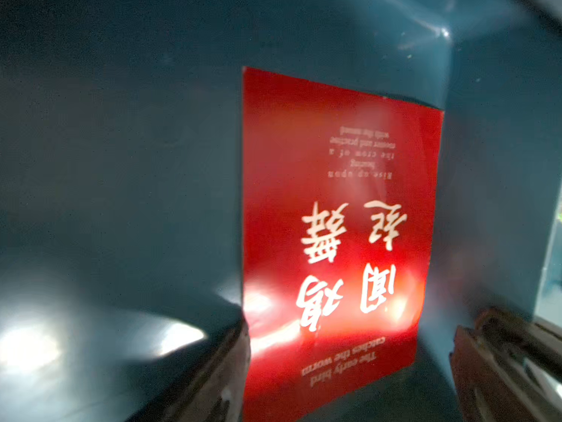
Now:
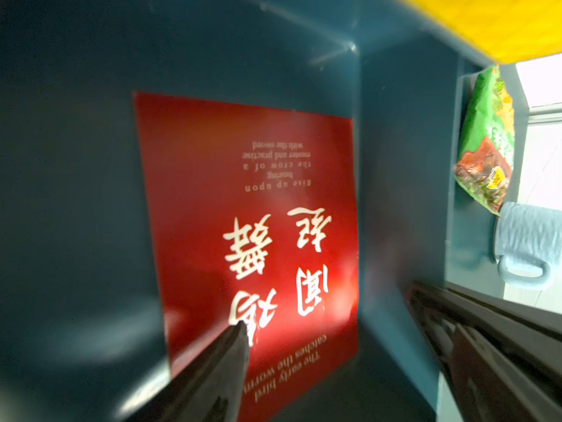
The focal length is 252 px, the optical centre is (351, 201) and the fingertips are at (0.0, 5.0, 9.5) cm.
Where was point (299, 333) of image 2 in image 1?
[359, 329]
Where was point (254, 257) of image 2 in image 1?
[327, 244]
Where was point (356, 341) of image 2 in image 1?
[413, 351]
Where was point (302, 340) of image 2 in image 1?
[361, 337]
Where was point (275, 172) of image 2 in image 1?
[358, 160]
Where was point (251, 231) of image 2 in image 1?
[328, 217]
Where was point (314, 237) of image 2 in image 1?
[386, 234]
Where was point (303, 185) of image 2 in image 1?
[383, 177]
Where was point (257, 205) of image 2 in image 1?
[337, 192]
